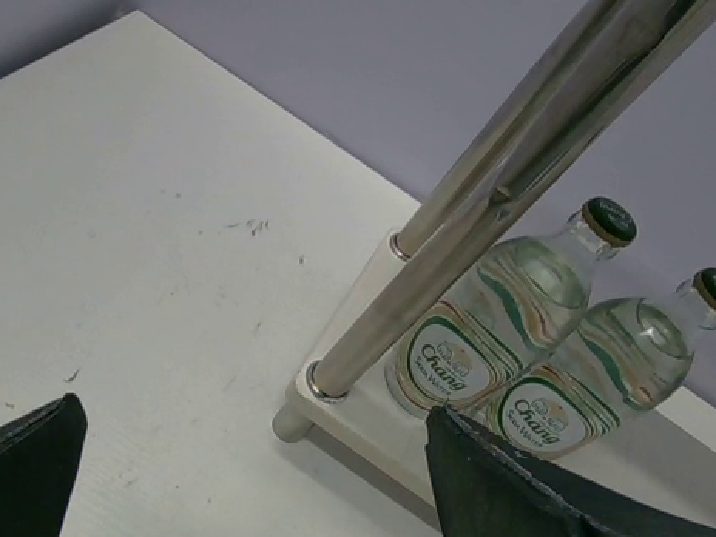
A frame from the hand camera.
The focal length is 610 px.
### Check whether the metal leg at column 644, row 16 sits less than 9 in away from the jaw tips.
yes

